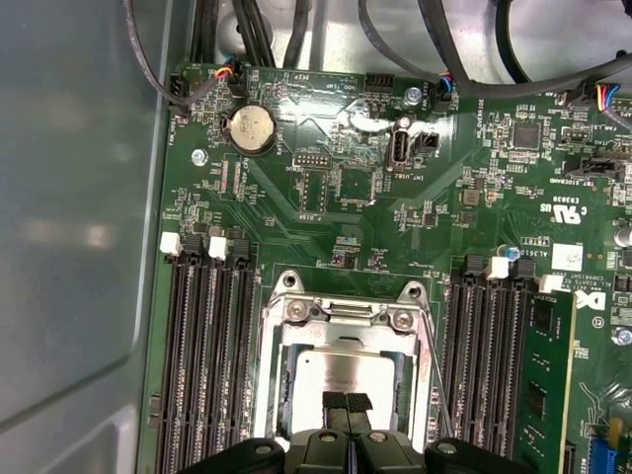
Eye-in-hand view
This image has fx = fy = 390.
depth reading for the cpu cover (cm) = 17
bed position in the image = no bed visible
